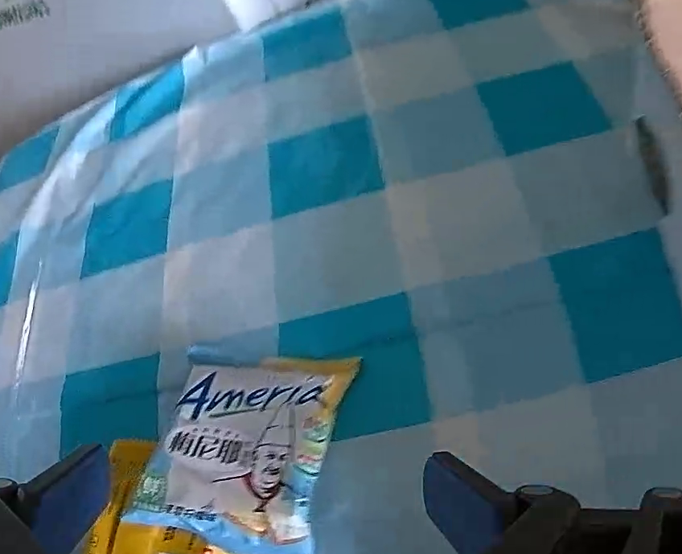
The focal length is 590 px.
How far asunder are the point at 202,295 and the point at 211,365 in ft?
0.12

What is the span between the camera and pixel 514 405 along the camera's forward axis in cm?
20.2

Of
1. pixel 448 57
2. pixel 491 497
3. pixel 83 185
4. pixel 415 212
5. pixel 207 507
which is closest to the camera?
pixel 491 497

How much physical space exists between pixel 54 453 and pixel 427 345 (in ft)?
0.57

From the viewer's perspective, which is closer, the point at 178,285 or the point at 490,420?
the point at 490,420

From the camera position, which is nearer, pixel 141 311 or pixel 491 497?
pixel 491 497

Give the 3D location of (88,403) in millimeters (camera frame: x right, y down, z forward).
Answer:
(-115, 58, 253)

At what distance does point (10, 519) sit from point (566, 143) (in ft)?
0.83

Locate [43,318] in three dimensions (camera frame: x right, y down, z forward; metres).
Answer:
(-0.158, 0.022, 0.291)

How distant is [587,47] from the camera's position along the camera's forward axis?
28.2cm

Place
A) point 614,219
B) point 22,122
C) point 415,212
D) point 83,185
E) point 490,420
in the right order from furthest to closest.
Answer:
1. point 22,122
2. point 83,185
3. point 415,212
4. point 614,219
5. point 490,420

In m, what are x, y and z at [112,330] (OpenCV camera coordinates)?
(-0.109, 0.025, 0.271)

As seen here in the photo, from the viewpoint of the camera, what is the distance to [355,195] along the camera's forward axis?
27.1 cm

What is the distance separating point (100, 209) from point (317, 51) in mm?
159

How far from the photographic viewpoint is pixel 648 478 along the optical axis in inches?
6.92

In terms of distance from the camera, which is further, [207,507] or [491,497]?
[207,507]

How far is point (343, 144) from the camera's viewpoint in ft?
0.96

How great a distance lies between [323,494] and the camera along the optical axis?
206 millimetres

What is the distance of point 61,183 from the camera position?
0.35m

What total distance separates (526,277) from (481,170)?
2.30 inches

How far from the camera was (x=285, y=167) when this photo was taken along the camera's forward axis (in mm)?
294

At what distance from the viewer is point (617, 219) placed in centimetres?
22.5

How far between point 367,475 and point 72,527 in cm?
12.5
